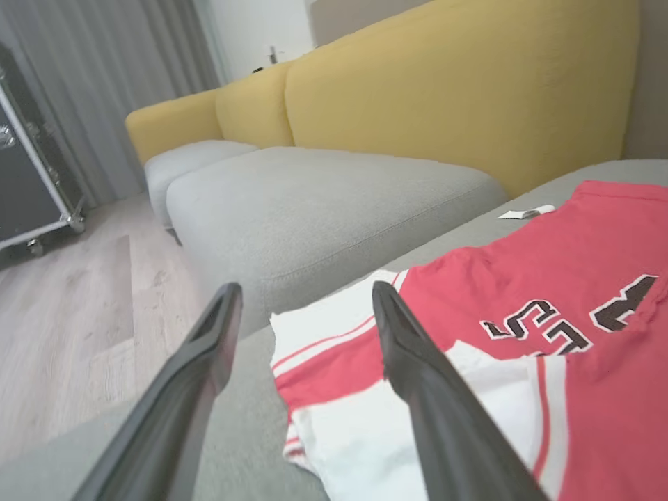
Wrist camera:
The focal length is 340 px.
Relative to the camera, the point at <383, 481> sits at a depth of 16.6 centimetres.
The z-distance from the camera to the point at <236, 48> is 248.8 centimetres.
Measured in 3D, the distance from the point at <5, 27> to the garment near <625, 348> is 380.8 centimetres.
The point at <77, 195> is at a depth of 243.8 centimetres.
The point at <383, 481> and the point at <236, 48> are 292.4 centimetres apart.
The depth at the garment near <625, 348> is 19.5 centimetres.
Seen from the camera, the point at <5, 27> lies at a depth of 229.5 centimetres.
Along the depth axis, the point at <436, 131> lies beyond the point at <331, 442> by 64.1 centimetres.
